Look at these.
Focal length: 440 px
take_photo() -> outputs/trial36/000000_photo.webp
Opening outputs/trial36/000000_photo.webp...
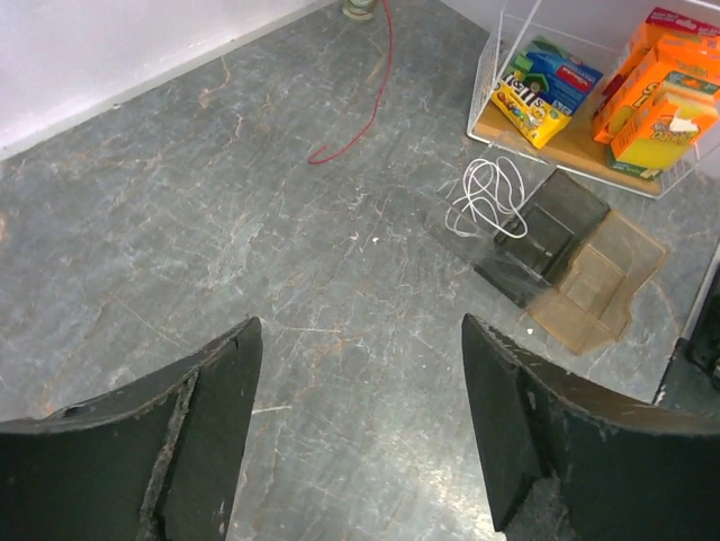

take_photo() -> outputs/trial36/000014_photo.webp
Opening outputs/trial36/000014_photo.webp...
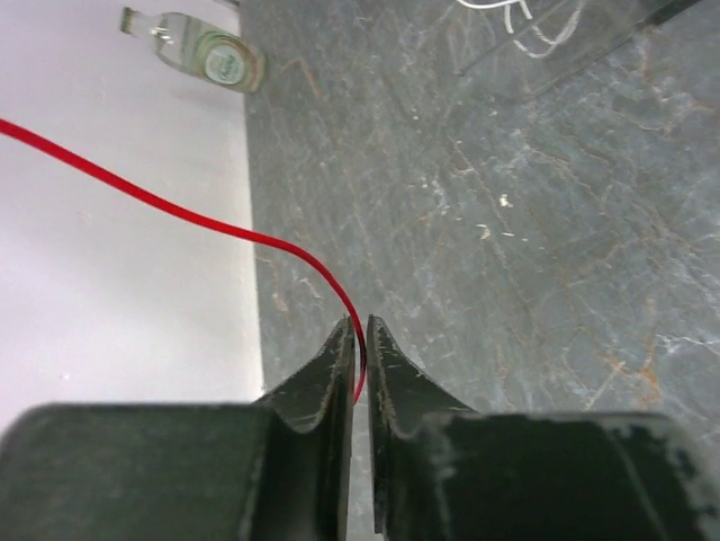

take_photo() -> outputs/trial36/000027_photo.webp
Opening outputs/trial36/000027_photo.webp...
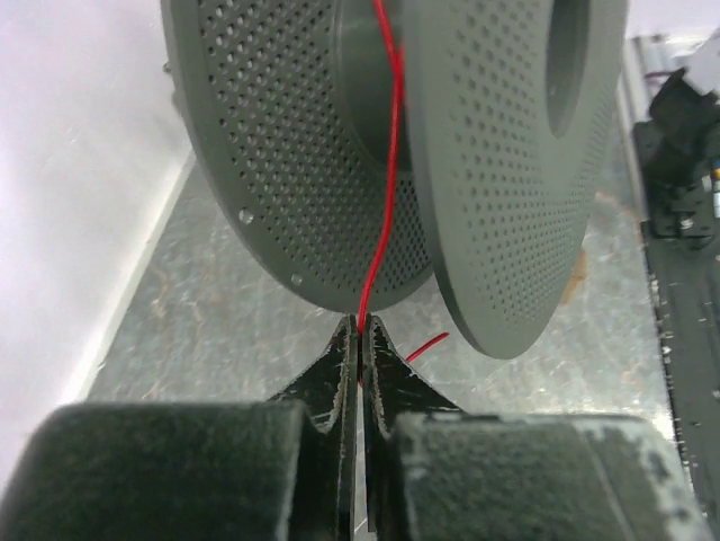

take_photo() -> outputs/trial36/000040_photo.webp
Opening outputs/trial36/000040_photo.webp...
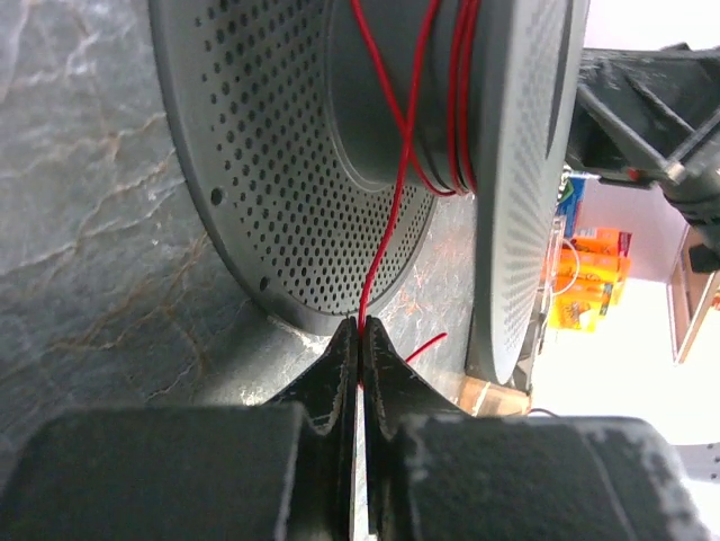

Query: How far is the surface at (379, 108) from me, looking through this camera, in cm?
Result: approximately 13.7 cm
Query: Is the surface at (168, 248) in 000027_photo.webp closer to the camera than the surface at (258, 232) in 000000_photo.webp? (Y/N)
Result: N
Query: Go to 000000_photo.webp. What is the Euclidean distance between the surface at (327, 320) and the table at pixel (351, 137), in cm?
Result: approximately 26.5 cm
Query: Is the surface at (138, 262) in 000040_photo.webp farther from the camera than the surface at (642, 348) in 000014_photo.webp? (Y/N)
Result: N
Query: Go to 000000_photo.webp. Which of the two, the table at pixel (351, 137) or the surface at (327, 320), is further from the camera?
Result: the table at pixel (351, 137)
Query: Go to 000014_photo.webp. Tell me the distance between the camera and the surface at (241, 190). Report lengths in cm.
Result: approximately 61.6 cm
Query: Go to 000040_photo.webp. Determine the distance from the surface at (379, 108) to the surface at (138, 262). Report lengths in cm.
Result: approximately 8.5 cm
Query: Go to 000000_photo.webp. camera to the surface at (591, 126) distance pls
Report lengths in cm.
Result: approximately 68.0 cm
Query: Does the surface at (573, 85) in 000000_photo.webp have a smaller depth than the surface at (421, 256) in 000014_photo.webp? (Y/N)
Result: N
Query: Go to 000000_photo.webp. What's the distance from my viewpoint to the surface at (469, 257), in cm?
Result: approximately 51.8 cm
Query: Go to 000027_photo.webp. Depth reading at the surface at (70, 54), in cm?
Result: approximately 58.9 cm
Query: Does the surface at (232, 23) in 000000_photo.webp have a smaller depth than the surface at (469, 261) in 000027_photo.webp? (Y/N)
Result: N
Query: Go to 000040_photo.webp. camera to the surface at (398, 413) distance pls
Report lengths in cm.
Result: approximately 7.5 cm
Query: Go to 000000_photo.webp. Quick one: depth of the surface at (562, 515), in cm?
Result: approximately 7.5 cm
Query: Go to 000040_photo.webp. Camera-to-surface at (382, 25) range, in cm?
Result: approximately 12.7 cm
